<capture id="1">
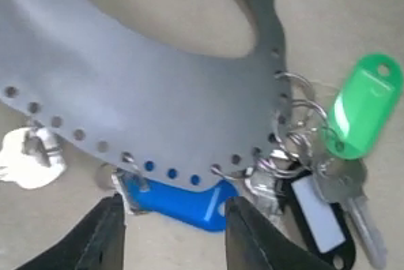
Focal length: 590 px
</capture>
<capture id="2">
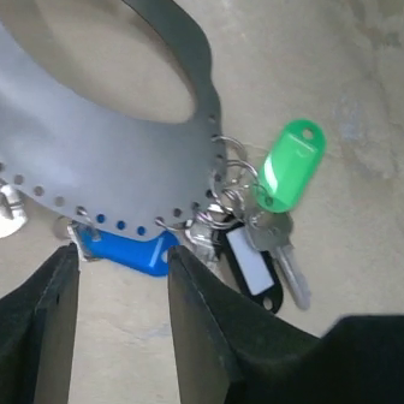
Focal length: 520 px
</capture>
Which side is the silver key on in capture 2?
Right
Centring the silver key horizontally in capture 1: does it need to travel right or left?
Left
